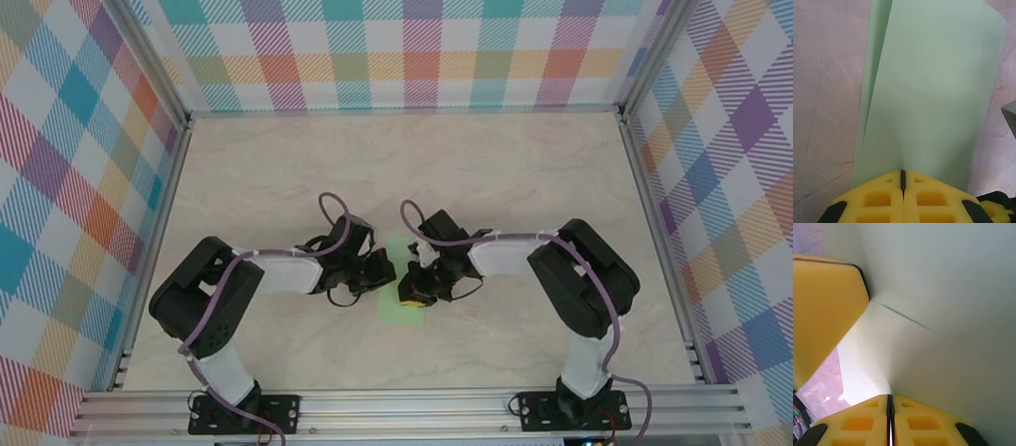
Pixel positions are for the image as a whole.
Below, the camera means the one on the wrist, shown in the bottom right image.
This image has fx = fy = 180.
In this image, which is closer: point (897, 349) or point (817, 361)? point (817, 361)
Where along the depth axis is the paper plane at (950, 293), counting from the camera (cm)? 5.0 cm
If I'm looking through this camera, how far away is point (885, 413) (cm)? 6.9 cm
